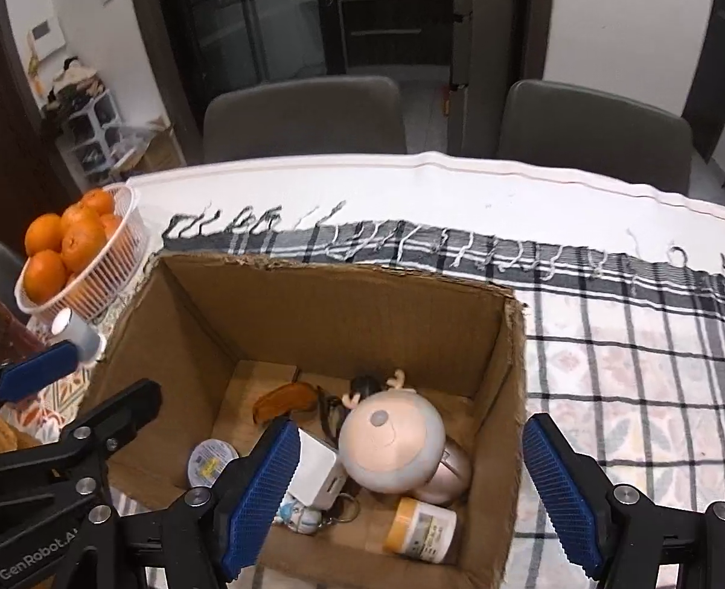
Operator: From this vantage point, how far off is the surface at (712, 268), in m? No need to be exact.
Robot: approximately 0.34 m
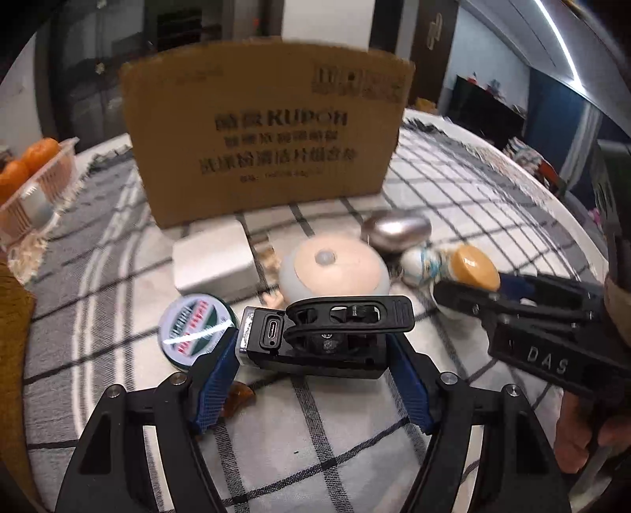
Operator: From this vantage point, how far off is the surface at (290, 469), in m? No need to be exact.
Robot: approximately 0.09 m
